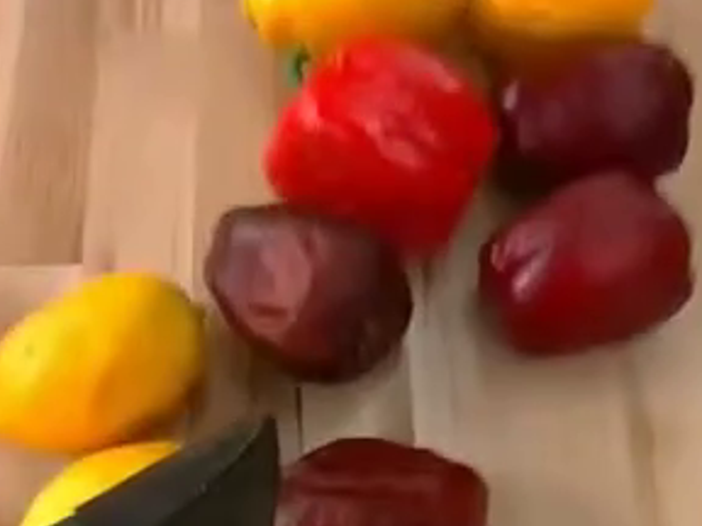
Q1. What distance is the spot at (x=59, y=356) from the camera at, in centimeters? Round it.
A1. Roughly 27 cm.

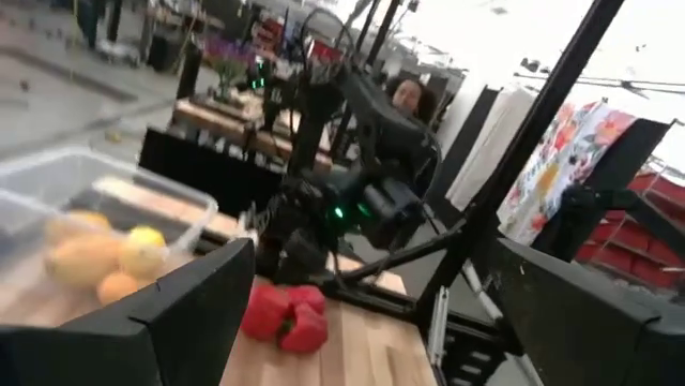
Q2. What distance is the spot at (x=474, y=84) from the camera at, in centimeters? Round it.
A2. Roughly 459 cm.

